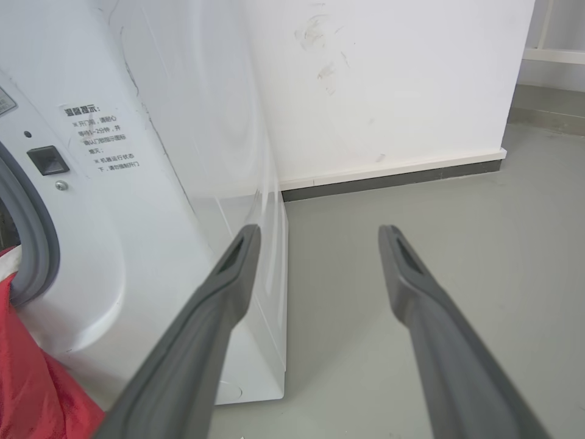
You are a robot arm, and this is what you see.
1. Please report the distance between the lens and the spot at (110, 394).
475 mm
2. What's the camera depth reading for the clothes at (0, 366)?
330 mm
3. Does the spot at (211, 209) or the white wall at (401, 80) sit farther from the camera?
The white wall at (401, 80)
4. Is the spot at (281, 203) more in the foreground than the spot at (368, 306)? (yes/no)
No
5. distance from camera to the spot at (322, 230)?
845 mm
